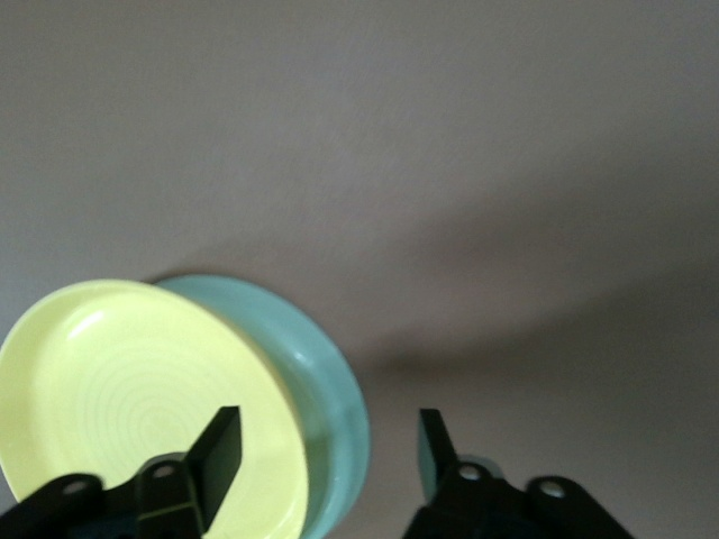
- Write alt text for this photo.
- A pale yellow plate overlaps a blue one on a plain grey surface, with black gripper fingers in the foreground.
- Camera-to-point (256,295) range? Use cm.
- It's about 23.7 centimeters away.
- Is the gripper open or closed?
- Open
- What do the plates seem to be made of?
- They look like glossy ceramic or plastic.
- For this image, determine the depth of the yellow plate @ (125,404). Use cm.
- It's about 25.5 centimeters away.
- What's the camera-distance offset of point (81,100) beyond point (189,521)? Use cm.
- My estimate is 15.3 centimeters.
